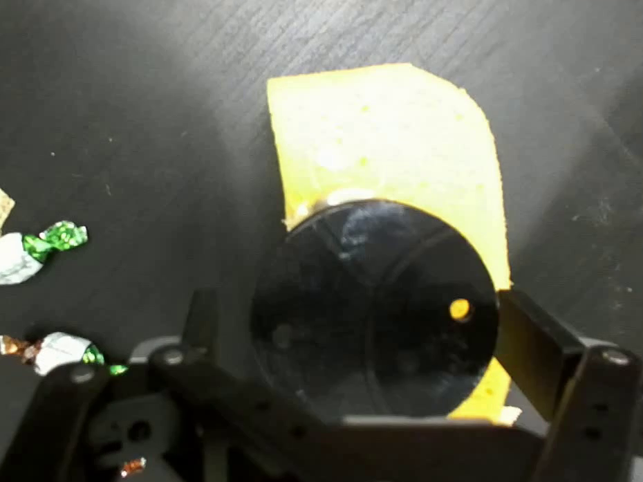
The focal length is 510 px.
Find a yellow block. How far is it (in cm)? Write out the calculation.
Pixel: (384, 137)
Opposite edges: (285, 196), (499, 170)
Span in pixels = √((499 - 285)² + (196 - 170)²) = 216 px
True span ≈ 7.2 cm
Depth = focal length × true span / span in pixels = 510 × 7.2 / 216 = 17.0 cm
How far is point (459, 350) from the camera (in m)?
0.143
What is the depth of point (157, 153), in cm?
22.6
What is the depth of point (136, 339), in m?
0.240
